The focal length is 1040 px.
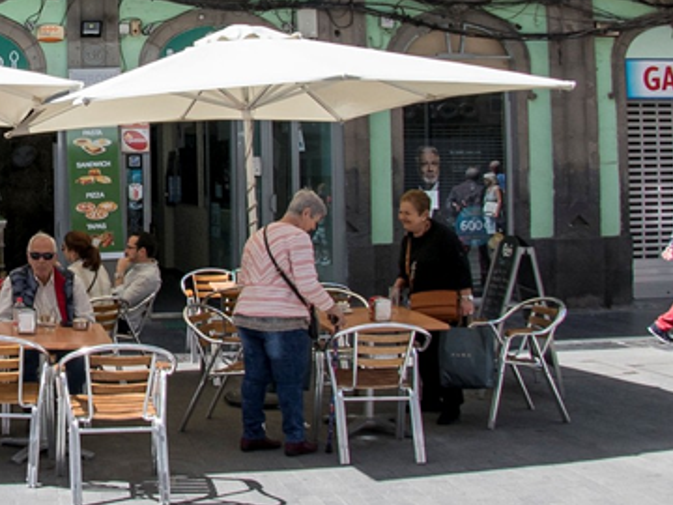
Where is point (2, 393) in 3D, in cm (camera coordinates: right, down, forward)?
(-185, 79, 562)

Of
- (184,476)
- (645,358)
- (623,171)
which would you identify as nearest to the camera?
(184,476)

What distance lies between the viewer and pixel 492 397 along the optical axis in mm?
7794

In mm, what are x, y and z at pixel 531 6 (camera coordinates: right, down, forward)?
(2470, -3194, 14105)

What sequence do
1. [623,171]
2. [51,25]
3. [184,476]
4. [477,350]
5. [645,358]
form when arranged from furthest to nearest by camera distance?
[623,171] > [51,25] > [645,358] > [477,350] > [184,476]

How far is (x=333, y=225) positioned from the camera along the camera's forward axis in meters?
13.4

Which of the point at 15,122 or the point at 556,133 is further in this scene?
the point at 556,133

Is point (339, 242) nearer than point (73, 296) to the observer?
No

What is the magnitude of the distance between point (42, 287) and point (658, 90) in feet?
34.2

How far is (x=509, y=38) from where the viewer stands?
13981mm

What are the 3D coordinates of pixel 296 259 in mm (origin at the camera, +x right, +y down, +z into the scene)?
(-244, 37, 6179)

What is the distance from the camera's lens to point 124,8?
12.6m

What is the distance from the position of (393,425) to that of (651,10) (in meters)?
9.33

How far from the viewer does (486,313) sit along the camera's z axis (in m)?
8.82

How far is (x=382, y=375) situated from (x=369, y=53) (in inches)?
85.4

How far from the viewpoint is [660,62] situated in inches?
581

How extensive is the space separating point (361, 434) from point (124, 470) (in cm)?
171

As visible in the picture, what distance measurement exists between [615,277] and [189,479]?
9.69 meters

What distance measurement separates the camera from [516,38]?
14.0 metres

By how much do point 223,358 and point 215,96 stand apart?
1.98 m

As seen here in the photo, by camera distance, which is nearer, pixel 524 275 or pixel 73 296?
pixel 73 296

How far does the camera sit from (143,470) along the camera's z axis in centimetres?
597

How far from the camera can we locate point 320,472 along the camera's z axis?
19.8ft
